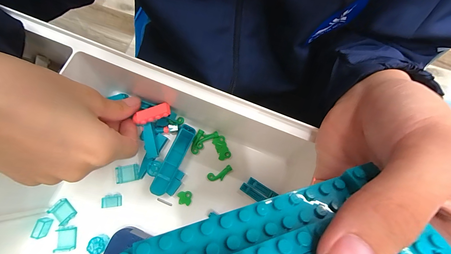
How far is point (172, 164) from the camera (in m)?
0.201
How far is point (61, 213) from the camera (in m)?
0.199
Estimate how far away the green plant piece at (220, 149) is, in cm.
21.9
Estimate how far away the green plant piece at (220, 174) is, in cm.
21.4
